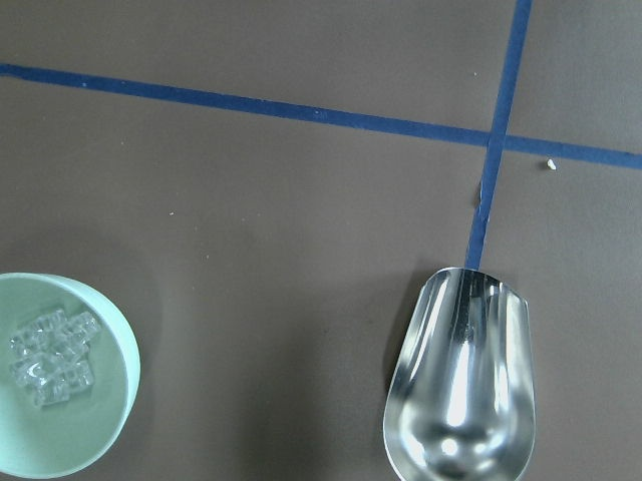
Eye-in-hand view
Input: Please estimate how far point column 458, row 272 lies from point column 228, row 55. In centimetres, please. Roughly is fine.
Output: Approximately 22 cm
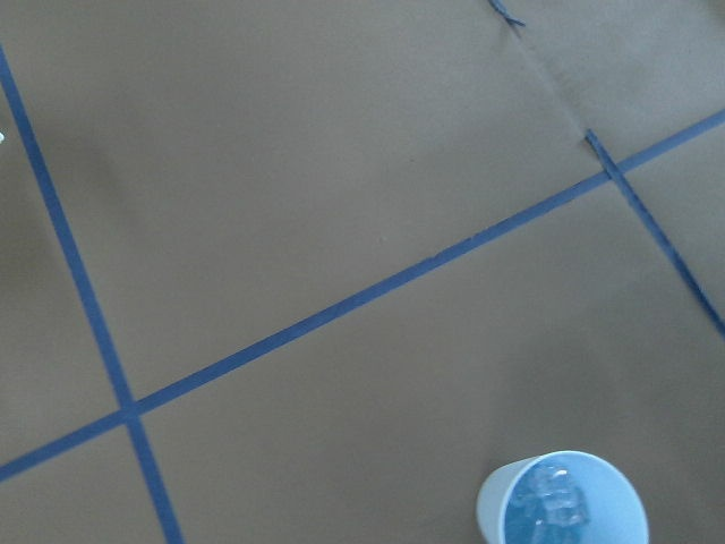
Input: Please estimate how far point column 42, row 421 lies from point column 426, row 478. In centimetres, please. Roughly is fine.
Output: Approximately 26 cm
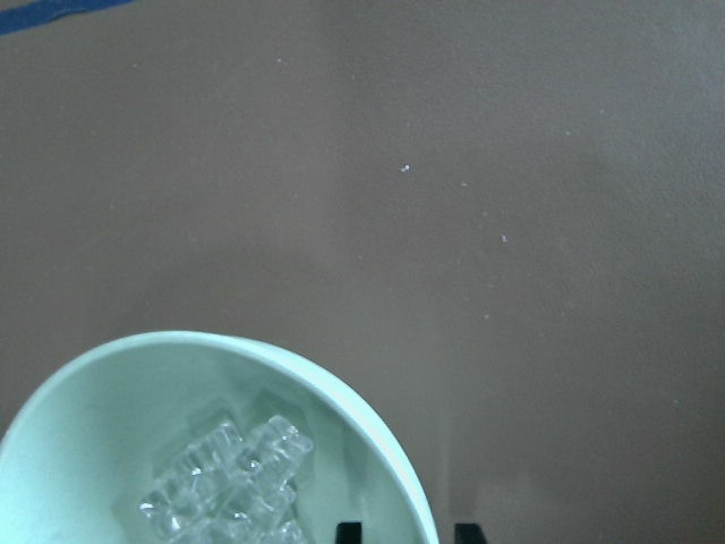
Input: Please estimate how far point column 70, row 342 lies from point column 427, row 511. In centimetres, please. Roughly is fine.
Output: Approximately 15 cm
